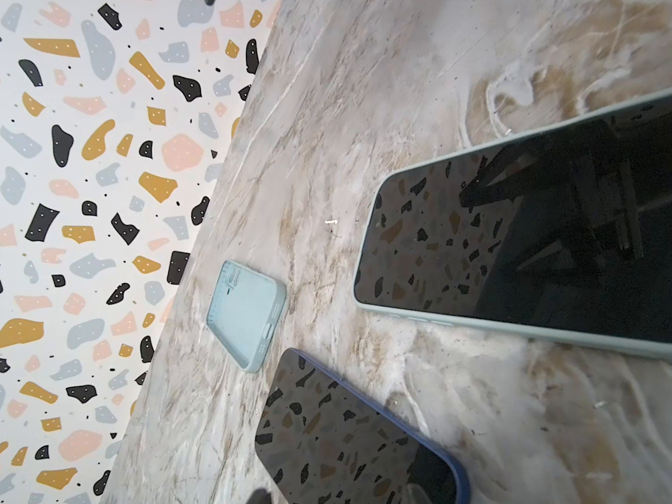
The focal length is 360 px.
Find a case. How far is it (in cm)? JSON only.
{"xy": [247, 303], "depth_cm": 32.9}
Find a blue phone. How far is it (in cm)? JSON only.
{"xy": [340, 453], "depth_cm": 18.1}
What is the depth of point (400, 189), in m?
0.20
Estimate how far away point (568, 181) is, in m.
0.13
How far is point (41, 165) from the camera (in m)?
0.51
